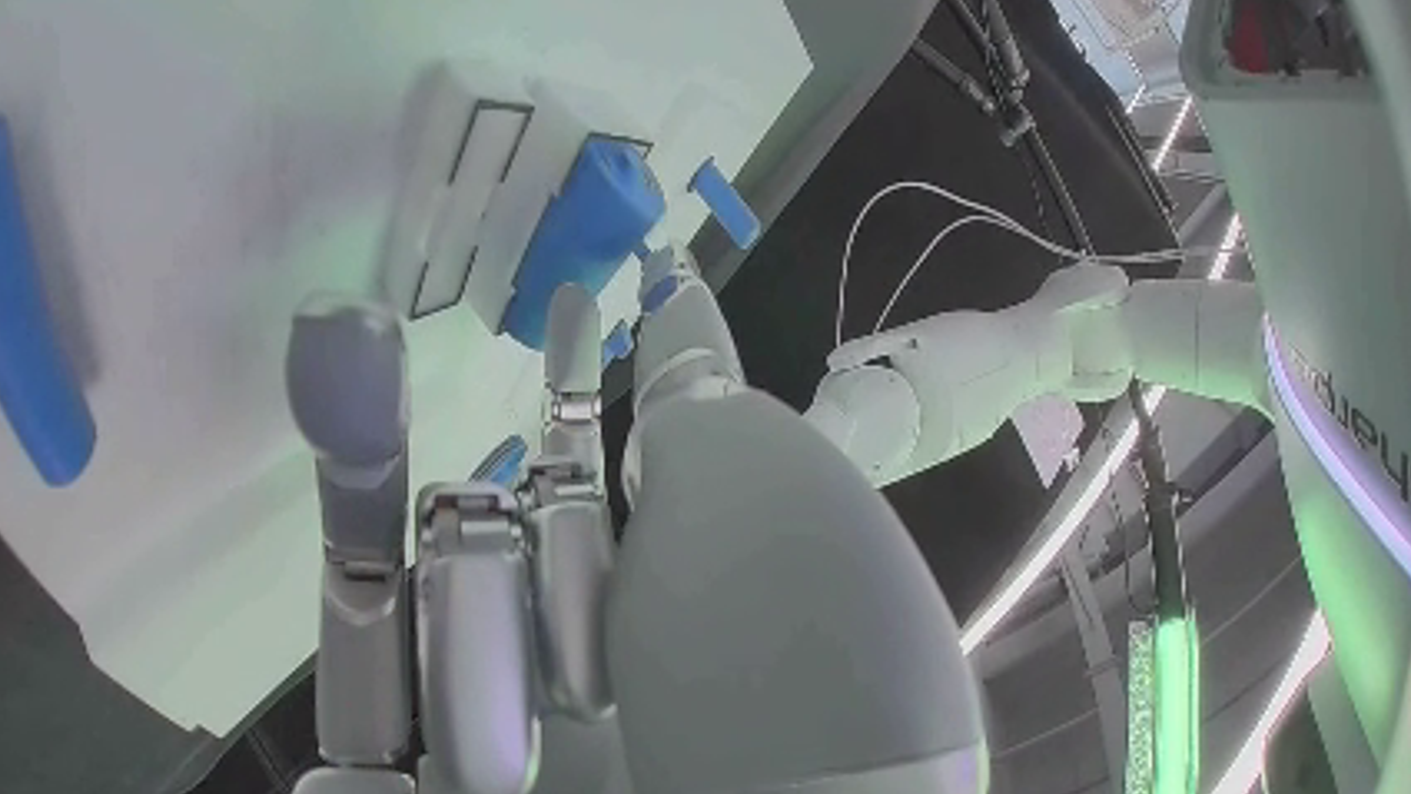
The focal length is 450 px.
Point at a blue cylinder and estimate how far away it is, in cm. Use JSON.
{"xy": [612, 200], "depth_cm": 11.3}
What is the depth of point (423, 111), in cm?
7.9
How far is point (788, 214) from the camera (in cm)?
68.6
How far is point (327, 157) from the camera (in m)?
0.067
